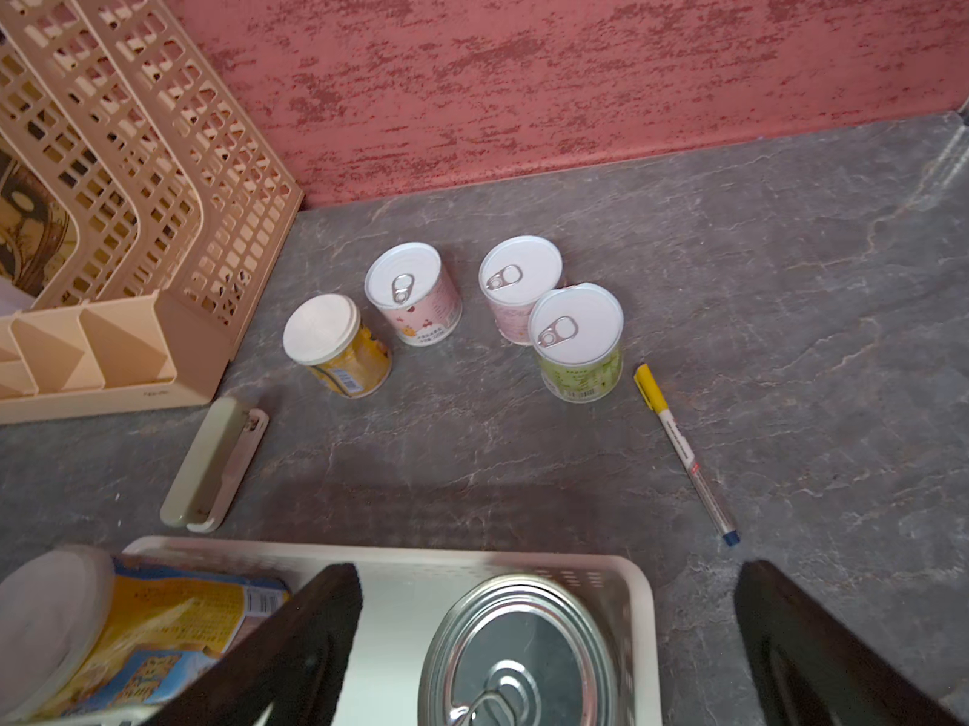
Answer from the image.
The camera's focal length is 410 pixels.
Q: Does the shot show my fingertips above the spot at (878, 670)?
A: Yes
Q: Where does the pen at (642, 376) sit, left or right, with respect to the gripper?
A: Right
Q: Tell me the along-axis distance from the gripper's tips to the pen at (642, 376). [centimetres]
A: 24.2 centimetres
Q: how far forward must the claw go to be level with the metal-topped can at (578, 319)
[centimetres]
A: 24.1 centimetres
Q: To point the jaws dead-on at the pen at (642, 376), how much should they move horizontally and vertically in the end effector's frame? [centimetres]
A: 8.4 centimetres to the right and 8.2 centimetres down
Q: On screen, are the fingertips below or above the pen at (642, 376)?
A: Below
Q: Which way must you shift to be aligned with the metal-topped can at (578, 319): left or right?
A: Right
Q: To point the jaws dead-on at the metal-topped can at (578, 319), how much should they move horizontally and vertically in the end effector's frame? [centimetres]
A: 2.7 centimetres to the right and 3.3 centimetres down
